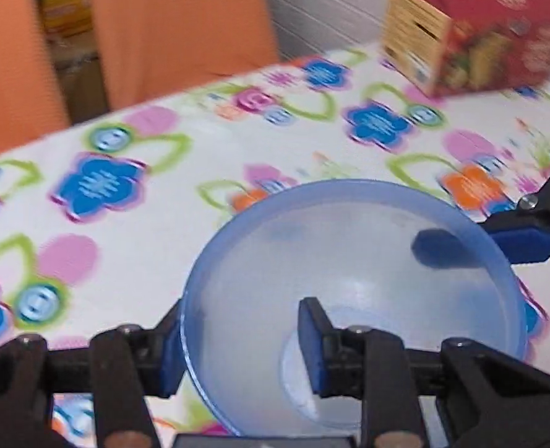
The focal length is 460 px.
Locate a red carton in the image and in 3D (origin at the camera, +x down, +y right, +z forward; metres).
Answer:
[475, 33], at (-0.214, 0.231, 0.461)

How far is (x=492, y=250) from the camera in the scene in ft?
0.463

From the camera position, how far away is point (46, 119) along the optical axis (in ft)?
2.428

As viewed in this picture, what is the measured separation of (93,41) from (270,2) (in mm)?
475

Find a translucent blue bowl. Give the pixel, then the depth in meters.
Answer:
(376,275), 0.159 meters

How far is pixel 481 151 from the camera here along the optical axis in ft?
1.493

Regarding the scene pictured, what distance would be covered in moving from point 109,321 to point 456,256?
239 mm

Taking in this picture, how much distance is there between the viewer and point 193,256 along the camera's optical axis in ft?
1.130

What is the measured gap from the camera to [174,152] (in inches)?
16.73

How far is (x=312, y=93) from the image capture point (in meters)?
0.506

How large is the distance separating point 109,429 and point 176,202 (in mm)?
326

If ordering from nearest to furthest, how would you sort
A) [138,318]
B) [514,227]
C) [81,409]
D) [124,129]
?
[514,227]
[81,409]
[138,318]
[124,129]

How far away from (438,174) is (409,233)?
0.297 m

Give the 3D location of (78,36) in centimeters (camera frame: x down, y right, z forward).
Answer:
(-47.3, -50.3, 103.2)

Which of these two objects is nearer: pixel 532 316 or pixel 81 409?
pixel 81 409

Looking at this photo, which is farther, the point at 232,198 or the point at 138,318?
the point at 232,198

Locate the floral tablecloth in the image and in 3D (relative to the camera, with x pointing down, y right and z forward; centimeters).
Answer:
[128,182], at (-3.6, -12.9, 39.3)

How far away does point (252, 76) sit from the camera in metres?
0.525

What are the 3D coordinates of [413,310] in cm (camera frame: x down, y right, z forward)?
(3.1, 4.9, 15.7)

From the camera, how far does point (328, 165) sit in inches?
16.60
